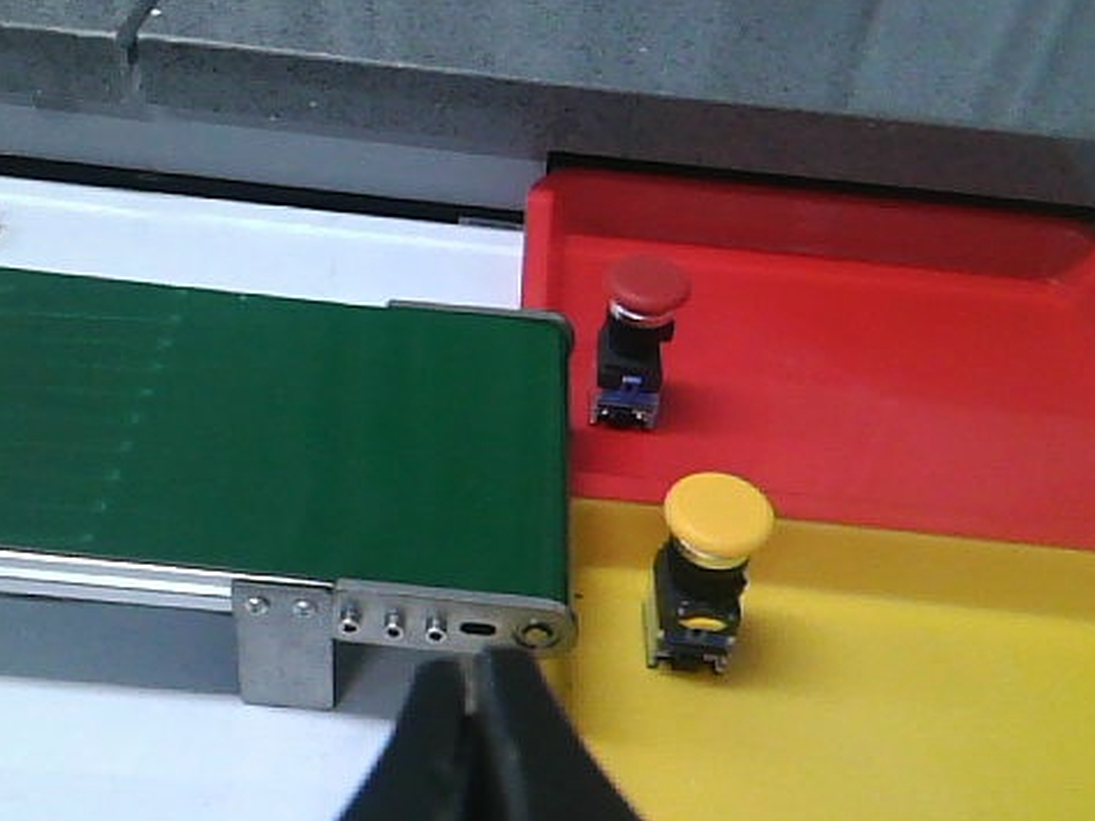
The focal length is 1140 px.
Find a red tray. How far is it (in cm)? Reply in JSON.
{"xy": [906, 366], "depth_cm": 57.9}
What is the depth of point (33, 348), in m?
0.442
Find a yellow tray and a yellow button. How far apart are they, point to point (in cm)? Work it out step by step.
Yellow tray: pixel (943, 773), depth ≈ 40.9 cm
Yellow button: pixel (721, 519), depth ≈ 39.1 cm
Offset in the image plane ≈ 12.3 cm
Depth offset = 40.9 - 39.1 = 1.8 cm
Distance = √(offset in the image plane² + depth offset²) = √(12.3² + 1.8²) = 12.4 cm
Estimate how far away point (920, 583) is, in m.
0.462
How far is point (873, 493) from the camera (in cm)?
50.9
